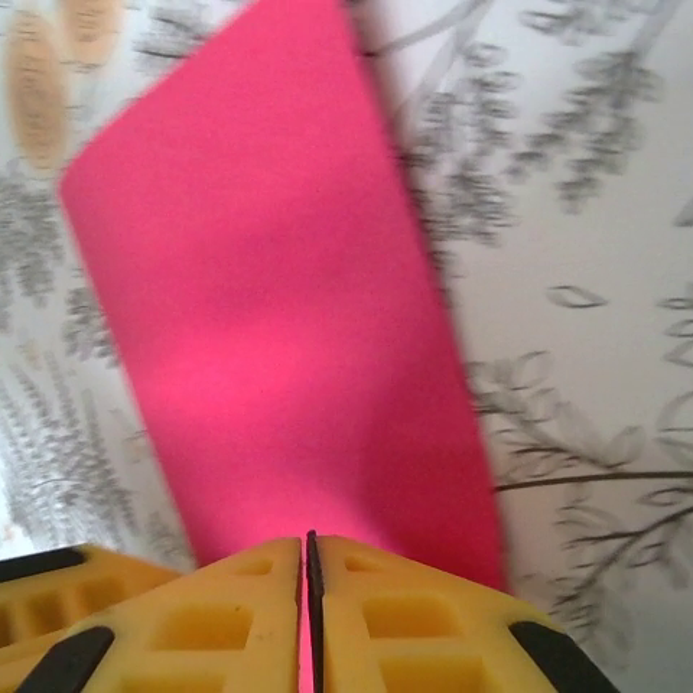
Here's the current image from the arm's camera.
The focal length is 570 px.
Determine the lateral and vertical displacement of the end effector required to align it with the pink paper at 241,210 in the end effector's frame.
left 1.2 cm / up 5.0 cm
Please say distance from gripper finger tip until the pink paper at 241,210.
roughly 6.3 cm
